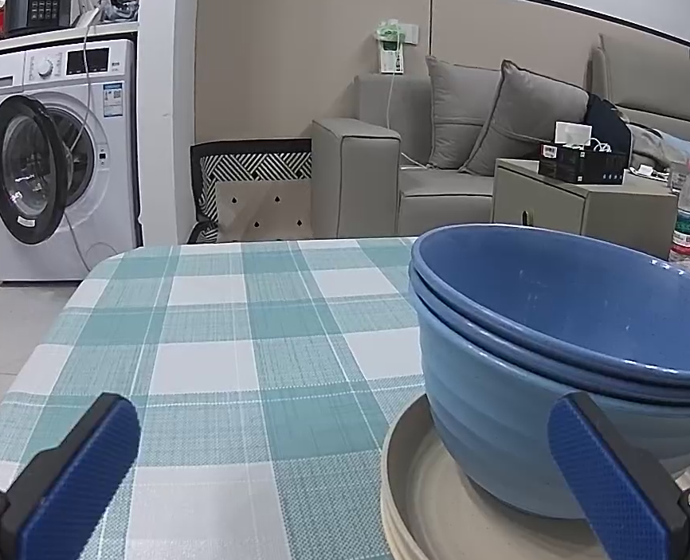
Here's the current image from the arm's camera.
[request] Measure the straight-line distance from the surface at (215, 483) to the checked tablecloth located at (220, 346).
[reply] about 5.9 inches
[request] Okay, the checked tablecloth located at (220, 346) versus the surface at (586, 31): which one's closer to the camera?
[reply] the checked tablecloth located at (220, 346)
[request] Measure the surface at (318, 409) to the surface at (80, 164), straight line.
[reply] about 58.1 inches
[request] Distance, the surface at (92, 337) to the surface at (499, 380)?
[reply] about 13.5 inches
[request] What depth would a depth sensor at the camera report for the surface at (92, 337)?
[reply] about 14.5 inches
